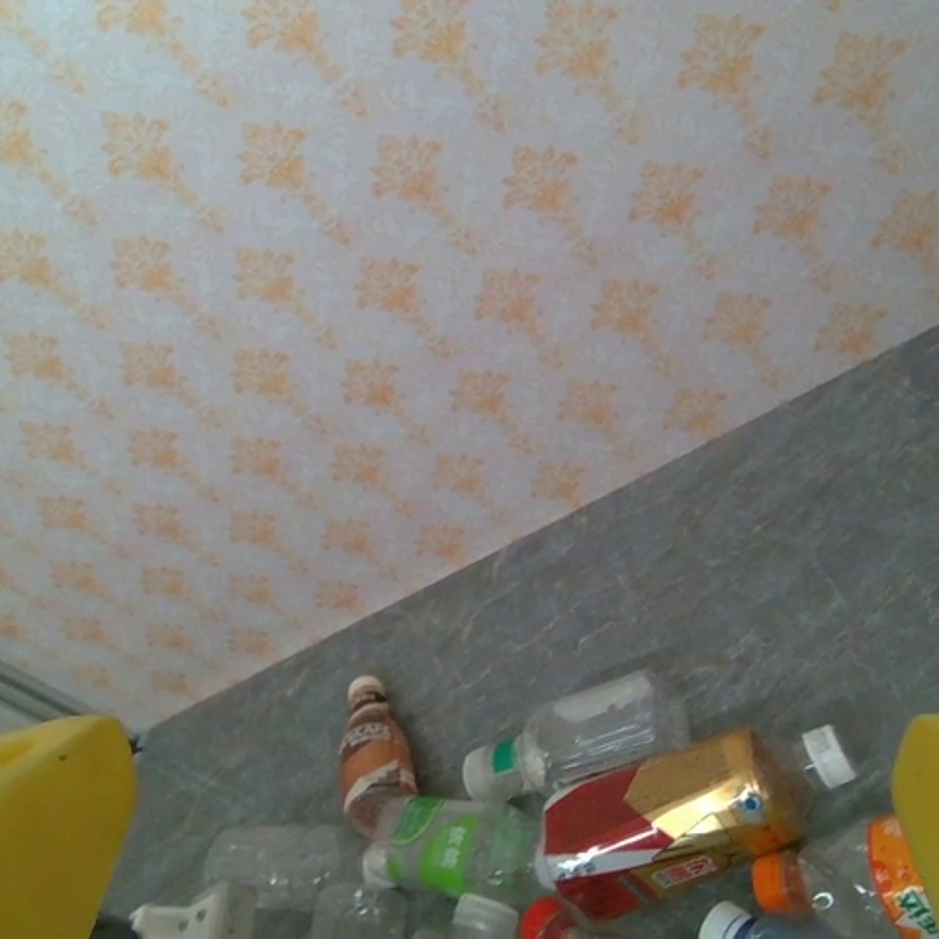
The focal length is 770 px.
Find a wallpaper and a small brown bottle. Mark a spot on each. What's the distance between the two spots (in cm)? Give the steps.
Wallpaper: at (282, 302), depth ≈ 61.0 cm
Small brown bottle: at (374, 754), depth ≈ 61.1 cm
Gap across the image ≈ 36.9 cm
Depth gap = 61.1 - 61.0 = 0.1 cm
Distance = √(gap across the image² + depth gap²) = √(36.9² + 0.1²) = 36.9 cm
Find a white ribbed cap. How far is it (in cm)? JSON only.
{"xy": [822, 744], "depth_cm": 41.3}
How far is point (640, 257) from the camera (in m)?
0.59
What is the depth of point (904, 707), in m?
0.45
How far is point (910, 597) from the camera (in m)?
0.49
